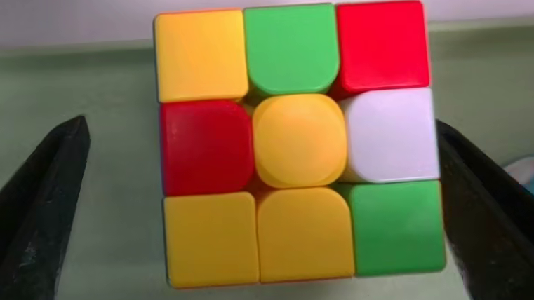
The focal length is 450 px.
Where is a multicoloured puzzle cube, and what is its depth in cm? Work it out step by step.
Position in the image: (297, 144)
Opposite edges: (289, 5), (307, 279)
Size in the image = sqrt((307 - 289)^2 + (279 - 5)^2) = 275 px
Real size: about 5.5 cm
Depth = focal length * real size / size in the image = 450 * 5.5 / 275 = 9.0 cm
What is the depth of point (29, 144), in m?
0.148
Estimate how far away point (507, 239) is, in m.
0.080
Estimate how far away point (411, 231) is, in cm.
8.9
